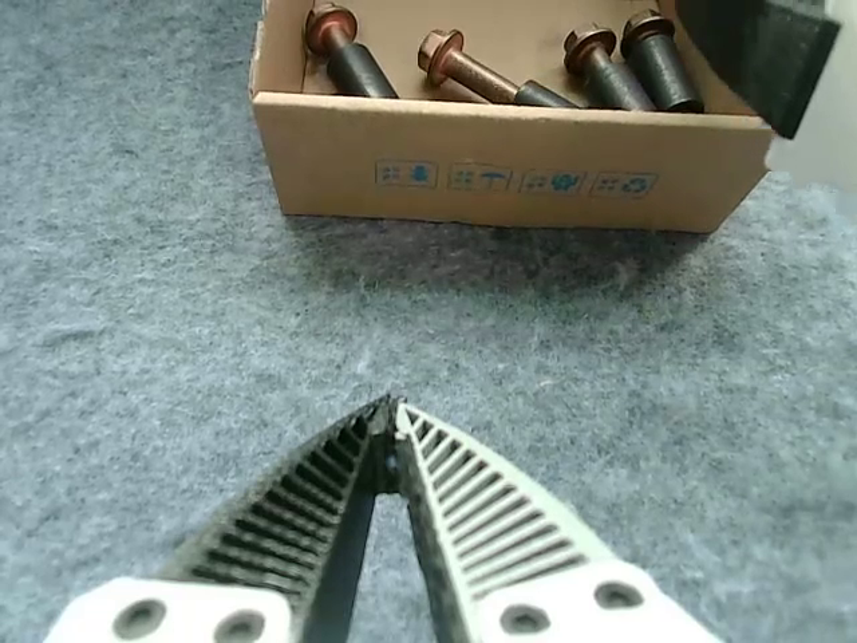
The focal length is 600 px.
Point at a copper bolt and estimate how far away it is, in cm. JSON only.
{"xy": [331, 26], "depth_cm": 22.1}
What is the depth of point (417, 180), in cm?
18.6
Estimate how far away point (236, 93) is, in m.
0.228
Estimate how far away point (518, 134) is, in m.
0.167
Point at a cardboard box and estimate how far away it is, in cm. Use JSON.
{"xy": [462, 160], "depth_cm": 17.8}
